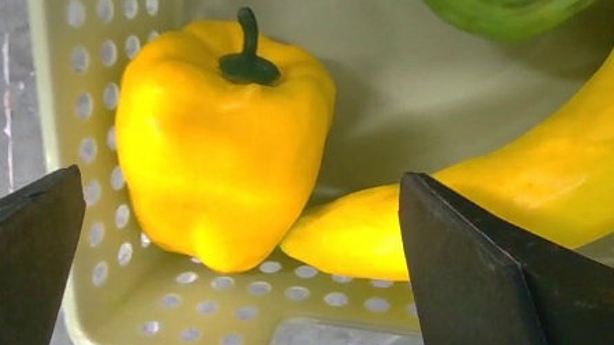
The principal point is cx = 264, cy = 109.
1. Find the pepper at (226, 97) in the camera frame (x right, y down, z forward) and report its coordinates in centimetres.
[-1.1, -0.3, 17.6]
